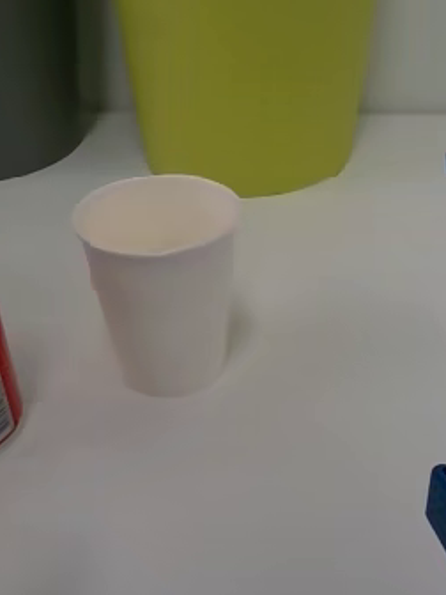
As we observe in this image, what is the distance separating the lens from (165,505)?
0.267m

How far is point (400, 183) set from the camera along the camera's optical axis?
0.495 m

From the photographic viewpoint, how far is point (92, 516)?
0.263 meters

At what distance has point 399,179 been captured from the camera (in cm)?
49.8

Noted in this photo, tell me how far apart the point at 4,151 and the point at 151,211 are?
9.57 inches

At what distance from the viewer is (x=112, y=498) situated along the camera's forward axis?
0.270 meters

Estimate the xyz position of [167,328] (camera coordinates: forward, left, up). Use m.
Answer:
(0.289, 0.024, -0.013)

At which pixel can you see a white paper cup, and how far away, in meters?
(163,278), 0.270 meters

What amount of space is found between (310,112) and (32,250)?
202 mm

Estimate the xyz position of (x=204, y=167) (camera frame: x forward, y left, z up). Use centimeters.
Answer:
(47.7, 1.3, 8.9)

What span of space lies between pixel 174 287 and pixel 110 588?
0.369 ft

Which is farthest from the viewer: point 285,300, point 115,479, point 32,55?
point 32,55

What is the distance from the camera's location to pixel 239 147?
1.519 ft

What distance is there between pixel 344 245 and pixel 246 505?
0.670 ft

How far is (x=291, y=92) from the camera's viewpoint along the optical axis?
44.6 cm

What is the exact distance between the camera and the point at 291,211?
466 mm

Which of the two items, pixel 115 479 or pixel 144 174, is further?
pixel 144 174

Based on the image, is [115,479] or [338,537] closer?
[338,537]
